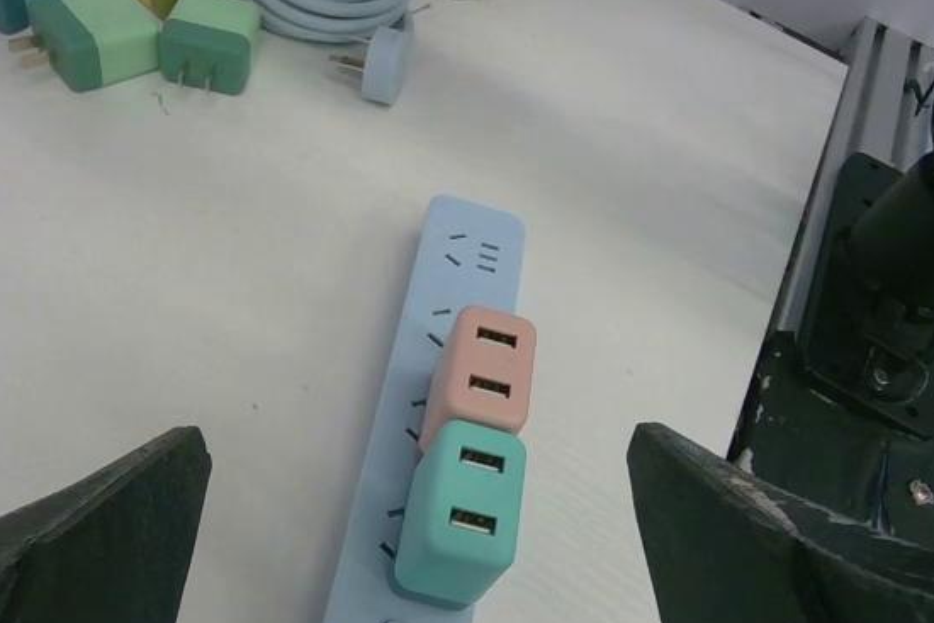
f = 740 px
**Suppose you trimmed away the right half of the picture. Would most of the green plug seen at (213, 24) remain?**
Yes

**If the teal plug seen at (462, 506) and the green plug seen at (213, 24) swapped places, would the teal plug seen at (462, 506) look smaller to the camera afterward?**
Yes

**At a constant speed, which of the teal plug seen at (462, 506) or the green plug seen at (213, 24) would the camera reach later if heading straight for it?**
The green plug

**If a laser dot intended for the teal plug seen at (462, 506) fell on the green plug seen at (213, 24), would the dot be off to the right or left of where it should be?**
Left

